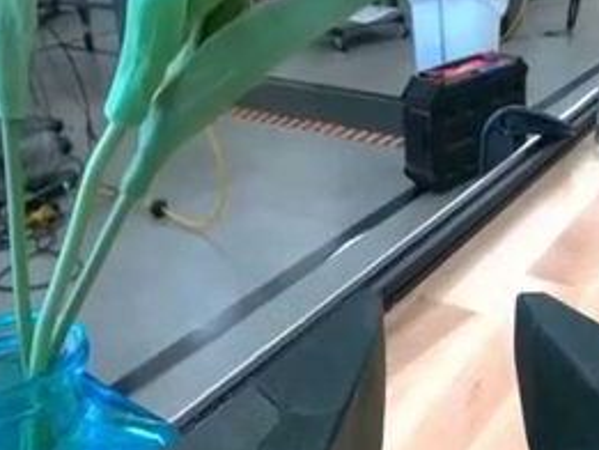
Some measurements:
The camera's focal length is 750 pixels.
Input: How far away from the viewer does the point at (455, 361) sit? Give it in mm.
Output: around 401 mm
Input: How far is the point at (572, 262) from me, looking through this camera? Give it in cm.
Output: around 47.8 cm
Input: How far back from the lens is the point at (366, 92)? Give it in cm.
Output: around 368.4 cm
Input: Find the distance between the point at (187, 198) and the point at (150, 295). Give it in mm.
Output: around 641 mm
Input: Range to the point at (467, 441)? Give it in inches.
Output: around 13.7 in
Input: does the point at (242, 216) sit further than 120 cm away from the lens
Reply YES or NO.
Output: YES
